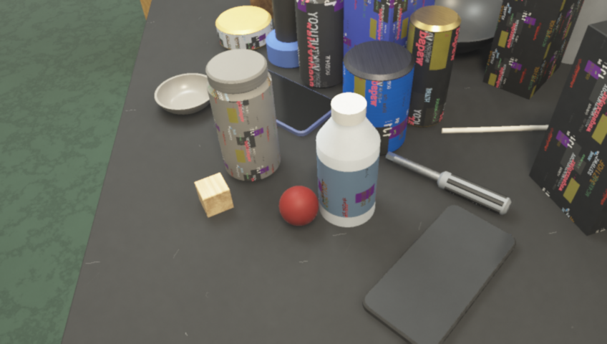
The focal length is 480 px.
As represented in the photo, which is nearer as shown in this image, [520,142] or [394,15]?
[394,15]

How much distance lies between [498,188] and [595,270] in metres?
0.119

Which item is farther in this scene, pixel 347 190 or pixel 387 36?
pixel 387 36

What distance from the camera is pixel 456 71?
2.197ft

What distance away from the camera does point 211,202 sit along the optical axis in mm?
493

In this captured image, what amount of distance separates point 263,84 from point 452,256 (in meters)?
0.239

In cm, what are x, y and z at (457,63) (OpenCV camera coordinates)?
(21.6, -15.3, 68.3)

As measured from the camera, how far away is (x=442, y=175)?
506 millimetres

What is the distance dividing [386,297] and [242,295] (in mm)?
128

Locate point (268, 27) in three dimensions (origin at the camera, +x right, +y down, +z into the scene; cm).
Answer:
(-5.3, -21.6, 72.8)

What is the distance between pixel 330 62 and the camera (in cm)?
62.3

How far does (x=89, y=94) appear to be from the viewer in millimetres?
1956

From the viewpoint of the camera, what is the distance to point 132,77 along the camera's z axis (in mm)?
699

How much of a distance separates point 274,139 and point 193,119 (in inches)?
6.24

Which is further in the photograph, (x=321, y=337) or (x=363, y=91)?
(x=363, y=91)

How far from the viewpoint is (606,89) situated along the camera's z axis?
398 millimetres

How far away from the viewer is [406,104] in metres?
0.522
